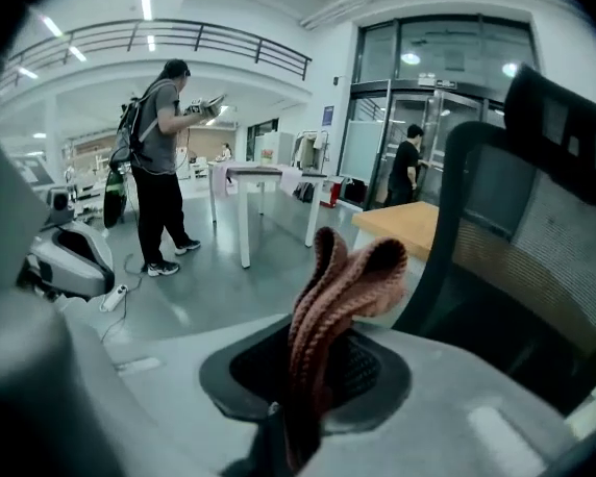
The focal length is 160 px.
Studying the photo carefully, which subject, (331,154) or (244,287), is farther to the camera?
(331,154)

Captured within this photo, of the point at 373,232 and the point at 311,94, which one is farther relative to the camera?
the point at 311,94

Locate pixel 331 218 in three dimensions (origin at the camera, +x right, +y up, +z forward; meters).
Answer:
(0.560, 0.339, 2.566)

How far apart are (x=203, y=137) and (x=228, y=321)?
284.70 inches

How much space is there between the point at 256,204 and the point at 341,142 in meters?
2.250

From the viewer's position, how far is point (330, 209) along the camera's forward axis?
2.998m

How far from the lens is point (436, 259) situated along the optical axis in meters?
0.187

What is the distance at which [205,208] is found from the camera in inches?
95.51

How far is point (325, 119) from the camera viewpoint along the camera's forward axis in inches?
115.40

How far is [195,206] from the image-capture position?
2.483m

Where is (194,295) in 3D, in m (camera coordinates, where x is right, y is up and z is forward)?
(-0.710, -0.383, 0.949)

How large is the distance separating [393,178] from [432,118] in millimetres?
1375

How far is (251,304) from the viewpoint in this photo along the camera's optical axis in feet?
3.151

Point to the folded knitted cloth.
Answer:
(340,294)

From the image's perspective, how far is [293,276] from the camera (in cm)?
124.0

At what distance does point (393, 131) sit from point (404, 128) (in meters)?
0.222

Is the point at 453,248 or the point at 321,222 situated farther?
the point at 321,222

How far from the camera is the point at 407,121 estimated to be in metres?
1.969
